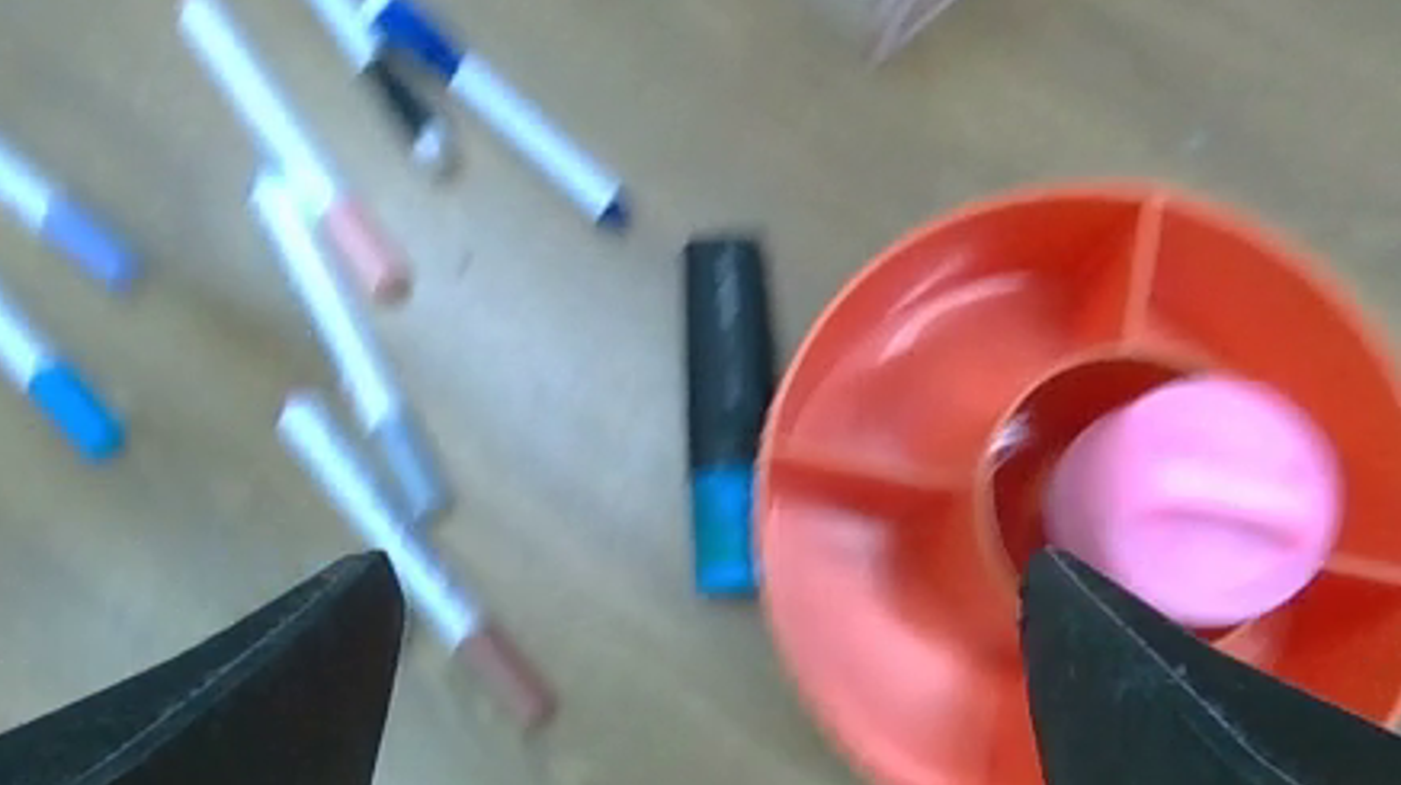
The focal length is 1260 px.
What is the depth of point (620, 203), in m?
0.383
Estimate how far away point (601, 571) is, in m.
0.365
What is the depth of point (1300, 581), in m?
0.209
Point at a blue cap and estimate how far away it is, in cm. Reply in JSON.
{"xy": [59, 389], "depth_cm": 37.4}
